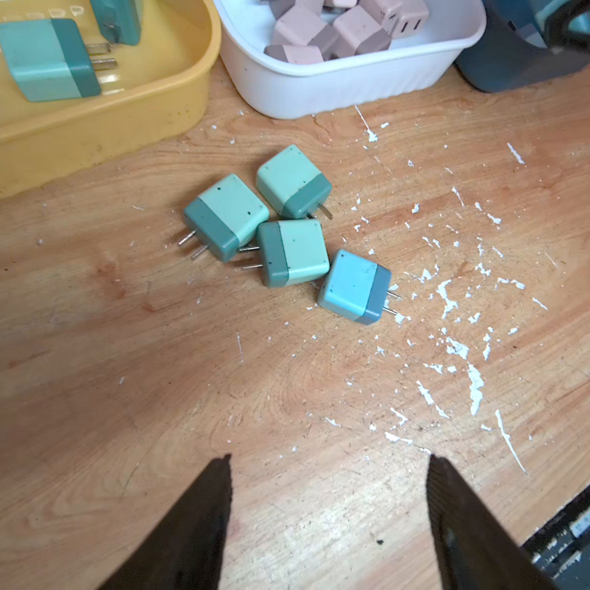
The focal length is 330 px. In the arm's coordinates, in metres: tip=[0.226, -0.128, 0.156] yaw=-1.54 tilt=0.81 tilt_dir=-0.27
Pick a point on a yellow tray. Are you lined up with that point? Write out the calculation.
Yellow tray: at (52, 148)
Going straight down, the gripper lands at: (265, 426)
Error right in the picture ≈ -0.135 m
Error up in the picture ≈ 0.149 m
Picture right, in the arm's axes = (cos(yaw), sin(yaw)) = (cos(-1.54), sin(-1.54)) = (0.031, -1.000)
Picture up, in the arm's axes = (-sin(yaw), cos(yaw)) = (1.000, 0.031)
Move = error right · picture right + error up · picture up = -0.135 · (0.031, -1.000) + 0.149 · (1.000, 0.031) = (0.145, 0.140) m
Goal = tip + move = (0.226, -0.128) + (0.145, 0.140) = (0.371, 0.012) m
Distance to move = √(0.145² + 0.140²) = 0.202 m
Lined up (within 0.02 m)? 0.202 ≥ 0.02, so no
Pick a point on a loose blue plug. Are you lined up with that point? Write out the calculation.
Loose blue plug: at (353, 291)
Going straight down, the gripper lands at: (265, 426)
Error right in the picture ≈ 0.057 m
Error up in the picture ≈ 0.086 m
Picture right, in the arm's axes = (cos(yaw), sin(yaw)) = (cos(-1.54), sin(-1.54)) = (0.031, -1.000)
Picture up, in the arm's axes = (-sin(yaw), cos(yaw)) = (1.000, 0.031)
Move = error right · picture right + error up · picture up = 0.057 · (0.031, -1.000) + 0.086 · (1.000, 0.031) = (0.088, -0.054) m
Goal = tip + move = (0.226, -0.128) + (0.088, -0.054) = (0.314, -0.182) m
Distance to move = √(0.088² + (-0.054)²) = 0.103 m
Lined up (within 0.02 m)? 0.103 ≥ 0.02, so no
